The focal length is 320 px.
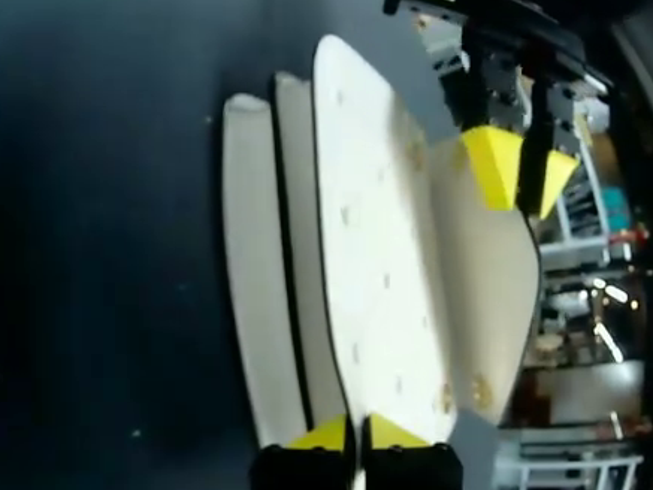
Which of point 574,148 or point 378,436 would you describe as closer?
point 378,436

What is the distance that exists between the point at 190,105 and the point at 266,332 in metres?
0.110

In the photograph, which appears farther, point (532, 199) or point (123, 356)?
point (532, 199)

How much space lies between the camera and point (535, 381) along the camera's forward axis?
344.1cm

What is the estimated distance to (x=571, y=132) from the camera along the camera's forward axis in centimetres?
11.8

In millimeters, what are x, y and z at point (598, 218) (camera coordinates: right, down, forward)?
(2110, -312, 1825)

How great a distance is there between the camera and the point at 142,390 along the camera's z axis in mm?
86

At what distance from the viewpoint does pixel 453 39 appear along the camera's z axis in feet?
8.795

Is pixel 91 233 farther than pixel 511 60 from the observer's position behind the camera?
No

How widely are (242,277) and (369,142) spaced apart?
79mm

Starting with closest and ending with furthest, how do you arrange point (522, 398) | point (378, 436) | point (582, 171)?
point (378, 436)
point (582, 171)
point (522, 398)

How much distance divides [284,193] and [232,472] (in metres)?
0.132

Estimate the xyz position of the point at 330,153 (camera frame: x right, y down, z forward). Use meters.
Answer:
(0.001, -0.032, 0.108)

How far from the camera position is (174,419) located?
0.299ft

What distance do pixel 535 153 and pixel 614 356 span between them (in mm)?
4821

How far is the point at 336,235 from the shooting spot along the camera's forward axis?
104 mm

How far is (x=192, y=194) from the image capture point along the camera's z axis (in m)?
0.121

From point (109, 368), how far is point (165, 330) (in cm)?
2.5

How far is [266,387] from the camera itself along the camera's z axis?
12.5cm

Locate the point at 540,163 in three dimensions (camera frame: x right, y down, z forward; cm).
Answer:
(9.9, -4.3, 12.3)

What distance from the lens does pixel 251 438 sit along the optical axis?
112mm

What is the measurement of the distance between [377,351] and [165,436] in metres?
0.086

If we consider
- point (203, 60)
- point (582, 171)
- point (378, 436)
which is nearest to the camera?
point (378, 436)
